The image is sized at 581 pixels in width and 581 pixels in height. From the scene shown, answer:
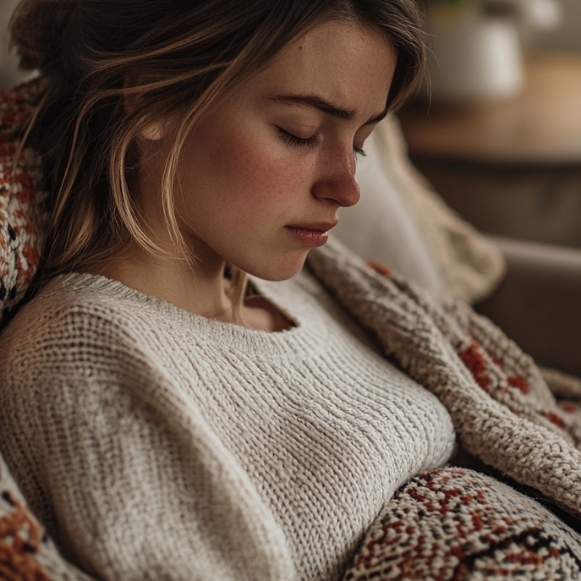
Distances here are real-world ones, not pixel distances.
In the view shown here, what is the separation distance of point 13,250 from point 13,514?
23 centimetres

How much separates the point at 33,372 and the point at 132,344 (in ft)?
0.24

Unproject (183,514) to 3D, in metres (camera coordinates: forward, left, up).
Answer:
(0.60, 0.07, -0.16)

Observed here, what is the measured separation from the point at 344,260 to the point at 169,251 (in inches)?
11.8

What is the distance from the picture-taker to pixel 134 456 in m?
0.60

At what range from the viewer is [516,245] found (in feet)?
4.07

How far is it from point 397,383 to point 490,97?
1123 mm

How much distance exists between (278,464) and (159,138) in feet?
0.95

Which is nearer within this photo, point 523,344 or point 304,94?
point 304,94

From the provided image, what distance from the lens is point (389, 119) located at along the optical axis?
1276 mm

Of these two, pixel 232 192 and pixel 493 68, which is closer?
pixel 232 192

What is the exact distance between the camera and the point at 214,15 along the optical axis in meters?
0.68

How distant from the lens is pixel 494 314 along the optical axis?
116cm

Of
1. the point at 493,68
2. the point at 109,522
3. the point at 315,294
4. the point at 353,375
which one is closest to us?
the point at 109,522

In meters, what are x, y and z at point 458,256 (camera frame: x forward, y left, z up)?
(1.19, -0.23, 0.05)

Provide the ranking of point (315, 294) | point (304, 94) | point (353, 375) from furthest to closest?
point (315, 294) → point (353, 375) → point (304, 94)

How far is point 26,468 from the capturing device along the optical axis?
24.1 inches

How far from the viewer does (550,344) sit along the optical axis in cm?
112

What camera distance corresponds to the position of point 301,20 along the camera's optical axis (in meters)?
0.68

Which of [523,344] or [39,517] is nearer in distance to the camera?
[39,517]

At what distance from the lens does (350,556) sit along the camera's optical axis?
2.23ft

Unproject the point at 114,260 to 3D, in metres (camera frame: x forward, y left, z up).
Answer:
(0.75, 0.15, 0.03)

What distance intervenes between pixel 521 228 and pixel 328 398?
93 cm
